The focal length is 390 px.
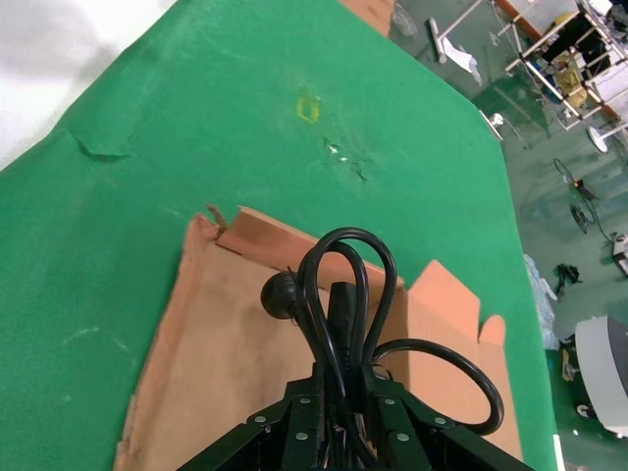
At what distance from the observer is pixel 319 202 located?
430 mm

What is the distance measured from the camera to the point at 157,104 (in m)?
0.35

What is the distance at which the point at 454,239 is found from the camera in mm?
545

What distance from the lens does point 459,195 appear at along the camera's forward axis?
0.61 m

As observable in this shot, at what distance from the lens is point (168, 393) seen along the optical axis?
0.26 m

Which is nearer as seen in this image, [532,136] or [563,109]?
[532,136]

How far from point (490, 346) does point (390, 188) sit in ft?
0.79

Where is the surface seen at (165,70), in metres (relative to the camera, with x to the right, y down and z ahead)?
(-0.141, -0.157, 0.358)

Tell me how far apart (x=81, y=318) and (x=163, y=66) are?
0.24 m

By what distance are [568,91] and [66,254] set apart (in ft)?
15.07

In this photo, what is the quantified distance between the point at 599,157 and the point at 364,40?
4.60 m

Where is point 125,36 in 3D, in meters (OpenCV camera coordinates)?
(-0.193, -0.203, 0.383)

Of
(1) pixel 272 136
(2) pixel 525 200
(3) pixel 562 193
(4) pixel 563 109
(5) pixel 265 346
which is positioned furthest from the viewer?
(4) pixel 563 109

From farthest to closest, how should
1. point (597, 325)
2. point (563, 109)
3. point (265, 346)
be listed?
point (563, 109) > point (597, 325) > point (265, 346)

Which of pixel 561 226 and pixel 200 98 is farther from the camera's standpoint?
pixel 561 226

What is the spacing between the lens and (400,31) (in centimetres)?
270.8

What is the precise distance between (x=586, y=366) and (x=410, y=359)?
198.7 cm

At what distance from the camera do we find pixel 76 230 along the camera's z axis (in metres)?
0.27

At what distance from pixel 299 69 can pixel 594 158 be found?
4.62 m

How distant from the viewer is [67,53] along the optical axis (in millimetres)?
340

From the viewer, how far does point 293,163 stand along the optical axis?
1.424ft

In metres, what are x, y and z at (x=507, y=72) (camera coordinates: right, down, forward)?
(1.841, -1.593, 3.658)

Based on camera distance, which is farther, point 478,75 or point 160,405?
point 478,75
